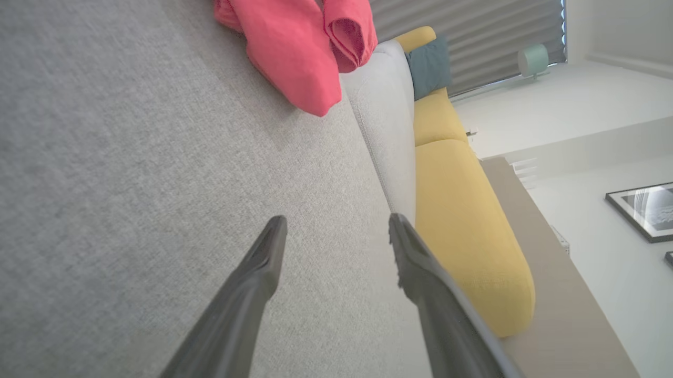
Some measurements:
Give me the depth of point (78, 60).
I'd say 9.4 cm.

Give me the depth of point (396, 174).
I'd say 72.1 cm.

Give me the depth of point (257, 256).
I'd say 8.1 cm.

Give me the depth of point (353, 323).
I'd say 24.0 cm.

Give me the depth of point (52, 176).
I'd say 8.4 cm.

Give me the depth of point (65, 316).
I'd say 8.3 cm.

